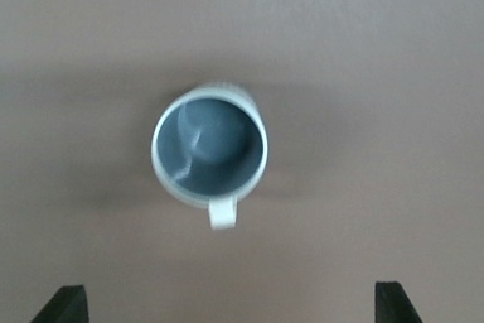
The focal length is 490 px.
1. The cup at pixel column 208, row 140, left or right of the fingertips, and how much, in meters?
From here, 0.036m to the left.
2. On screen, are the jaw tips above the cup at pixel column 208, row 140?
No.
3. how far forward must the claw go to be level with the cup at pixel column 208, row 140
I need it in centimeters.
The cup at pixel column 208, row 140 is 27.7cm ahead.
